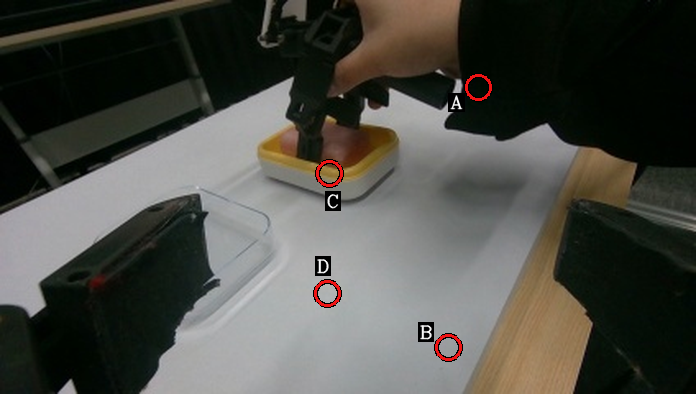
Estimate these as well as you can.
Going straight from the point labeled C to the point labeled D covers 11cm.
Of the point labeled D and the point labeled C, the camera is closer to the point labeled D.
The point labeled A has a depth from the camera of 19cm.
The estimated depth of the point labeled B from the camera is 20cm.
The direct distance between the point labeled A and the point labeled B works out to 14cm.
